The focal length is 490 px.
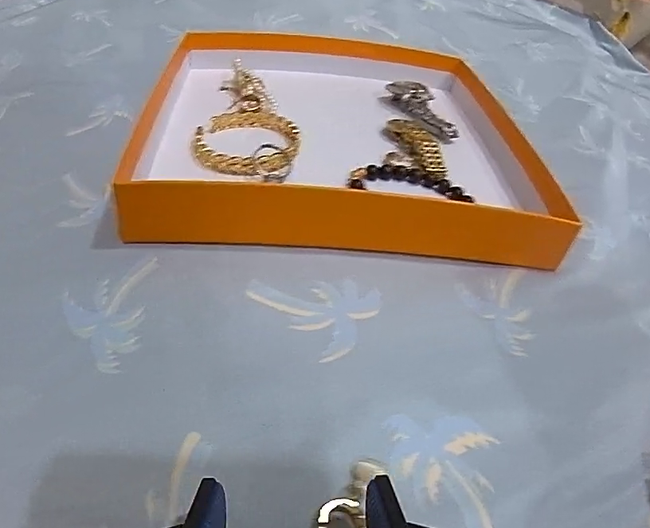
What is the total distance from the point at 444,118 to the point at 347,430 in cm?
24.9

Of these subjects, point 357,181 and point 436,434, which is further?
point 357,181

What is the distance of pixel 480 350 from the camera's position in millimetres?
184

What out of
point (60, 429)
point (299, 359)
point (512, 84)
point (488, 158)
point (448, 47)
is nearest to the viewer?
point (60, 429)

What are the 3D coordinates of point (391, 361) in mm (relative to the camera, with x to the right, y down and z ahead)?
(24, 35, 174)

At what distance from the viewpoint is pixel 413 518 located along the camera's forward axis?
13.2 centimetres

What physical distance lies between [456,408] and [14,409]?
154 mm

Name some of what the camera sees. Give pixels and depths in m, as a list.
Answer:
- tray (341, 226): 0.203 m
- small earring (342, 522): 0.127 m

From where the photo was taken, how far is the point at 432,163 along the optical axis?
267 millimetres

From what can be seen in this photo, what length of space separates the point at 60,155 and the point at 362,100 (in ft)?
0.65

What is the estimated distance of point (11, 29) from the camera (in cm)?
37.9

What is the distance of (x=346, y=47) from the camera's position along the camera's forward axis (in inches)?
13.52

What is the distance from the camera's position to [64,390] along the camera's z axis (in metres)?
0.14

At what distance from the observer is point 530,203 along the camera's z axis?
0.25 meters

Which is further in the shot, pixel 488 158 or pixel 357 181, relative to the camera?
pixel 488 158

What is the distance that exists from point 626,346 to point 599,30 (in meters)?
0.58

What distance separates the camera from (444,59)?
35.1 centimetres

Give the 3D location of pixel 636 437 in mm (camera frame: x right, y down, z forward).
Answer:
(130, 64, 163)
